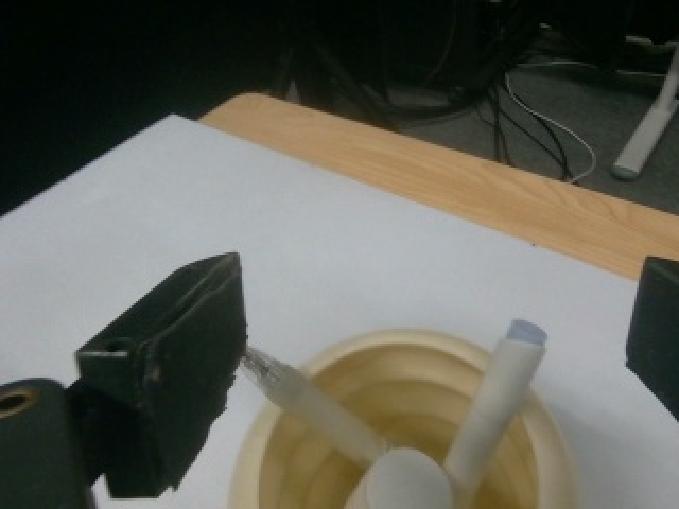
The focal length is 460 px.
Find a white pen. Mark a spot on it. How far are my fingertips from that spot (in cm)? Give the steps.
Where the fingertips would meet: at (426, 281), depth ≈ 11.2 cm
White pen: at (497, 401), depth ≈ 12.9 cm
Forward = object depth - fingertip depth = 12.9 - 11.2 = 1.7 cm
Right of the fingertips ≈ 2.2 cm
Down from the fingertips ≈ 3.5 cm
Straight-line distance = √(forward² + right² + down²) = √(1.7² + 2.2² + 3.5²) = 4.5 cm
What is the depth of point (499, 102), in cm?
163.0
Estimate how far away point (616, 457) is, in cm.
21.5
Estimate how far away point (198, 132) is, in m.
0.455
